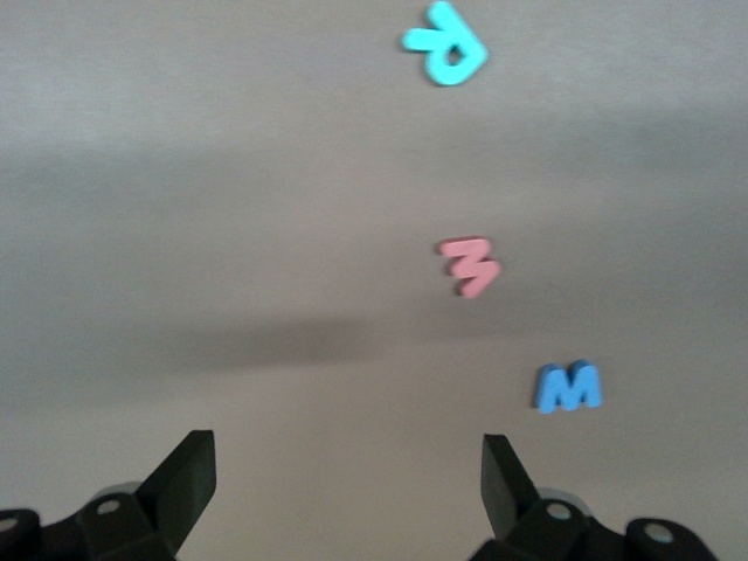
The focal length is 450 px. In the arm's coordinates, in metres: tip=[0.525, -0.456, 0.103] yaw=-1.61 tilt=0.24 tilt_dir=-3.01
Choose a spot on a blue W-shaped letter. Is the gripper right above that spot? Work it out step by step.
Blue W-shaped letter: at (559, 388)
Going straight down, the gripper lands at: (352, 330)
Gap right in the image ≈ 0.128 m
Gap up in the image ≈ -0.042 m
Image right, in the arm's axes = (cos(yaw), sin(yaw)) = (cos(-1.61), sin(-1.61)) = (-0.039, -0.999)
Image up, in the arm's axes = (-sin(yaw), cos(yaw)) = (0.999, -0.039)
Move = gap right * image right + gap up * image up = 0.128 * (-0.039, -0.999) + (-0.042) * (0.999, -0.039) = (-0.047, -0.126) m
Goal = tip + move = (0.525, -0.456) + (-0.047, -0.126) = (0.478, -0.582) m
Distance to move = sqrt((-0.047)^2 + (-0.126)^2) = 0.134 m
Lined up (within 0.02 m)? 0.134 >= 0.02, so no
